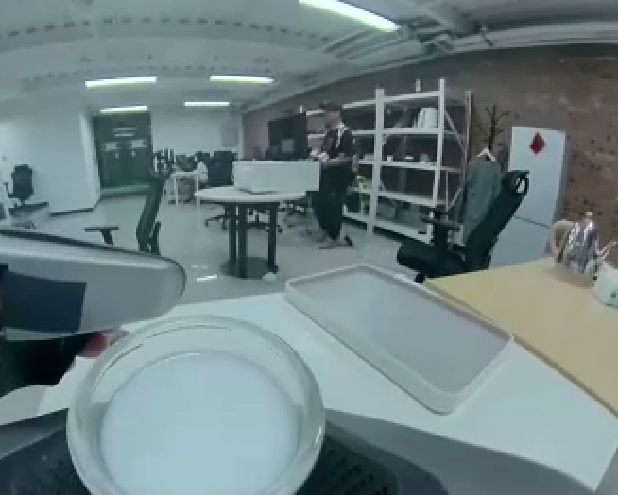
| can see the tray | Yes |
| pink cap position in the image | Can't see any pink cap |
